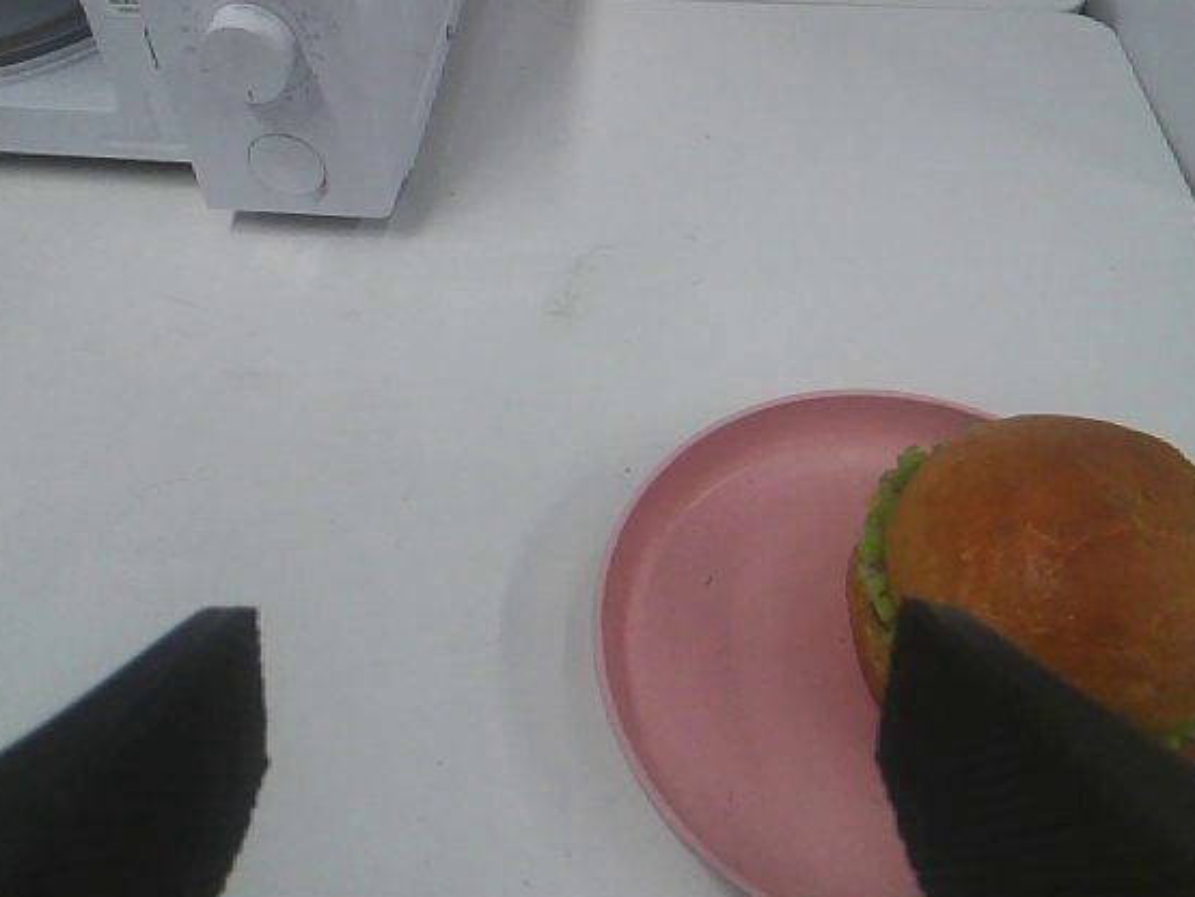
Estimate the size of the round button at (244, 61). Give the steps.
True span ≈ 3.7 cm
Opposite edges: (230, 90), (270, 11)
Span in pixels = √((270 − 230)² + (90 − 11)²) = 89 px
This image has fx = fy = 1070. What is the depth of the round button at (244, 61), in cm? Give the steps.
Distance = focal length × true span ÷ span in pixels = 1070 × 3.7 ÷ 89 = 44.5 cm
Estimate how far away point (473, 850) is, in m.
0.346
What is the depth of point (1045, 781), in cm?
8.6
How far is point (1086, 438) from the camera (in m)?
0.311
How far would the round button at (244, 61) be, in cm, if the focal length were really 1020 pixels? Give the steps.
Distance = focal length × true span ÷ span in pixels = 1020 × 3.7 ÷ 89 = 42.4 cm
